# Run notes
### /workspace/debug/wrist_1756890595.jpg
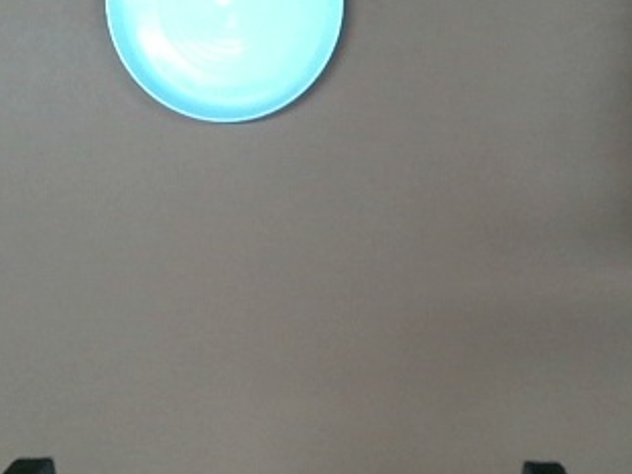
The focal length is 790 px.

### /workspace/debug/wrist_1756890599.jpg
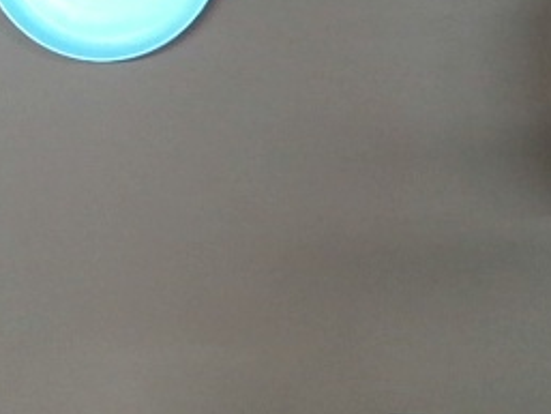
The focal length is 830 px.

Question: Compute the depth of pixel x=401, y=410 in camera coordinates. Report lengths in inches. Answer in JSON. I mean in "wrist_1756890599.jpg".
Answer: {"value_in": 28.0}

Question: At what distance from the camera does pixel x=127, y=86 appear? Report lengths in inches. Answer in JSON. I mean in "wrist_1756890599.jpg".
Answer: {"value_in": 25.1}

